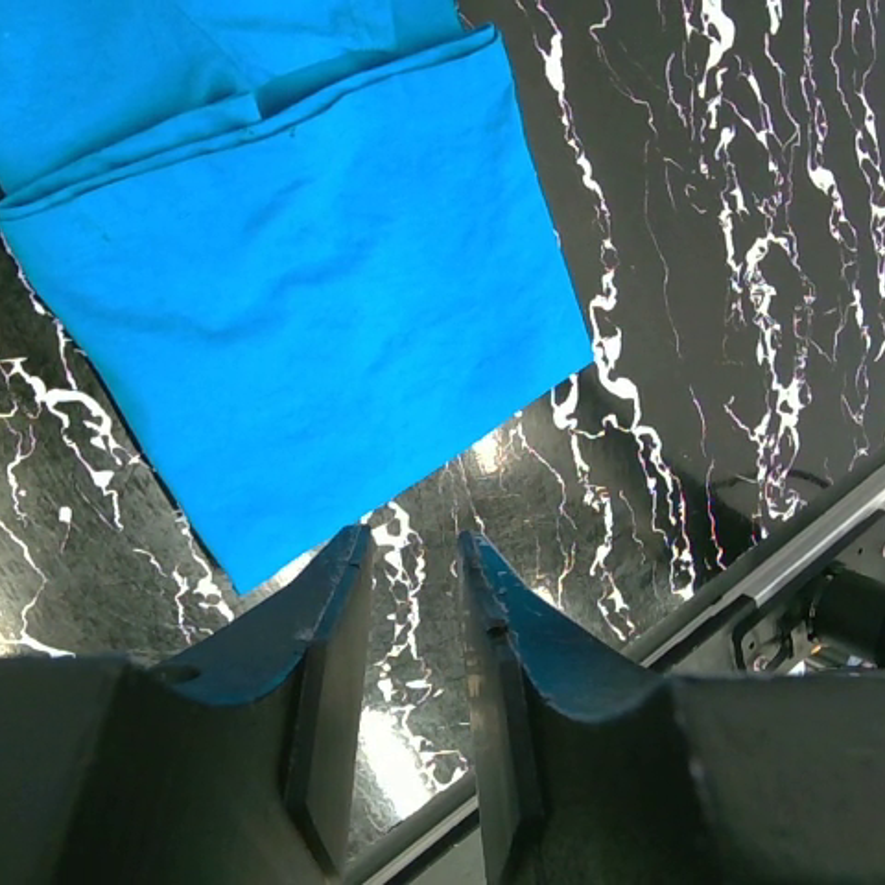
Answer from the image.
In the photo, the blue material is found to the left of the gripper.
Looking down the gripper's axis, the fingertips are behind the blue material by 0.186 metres.
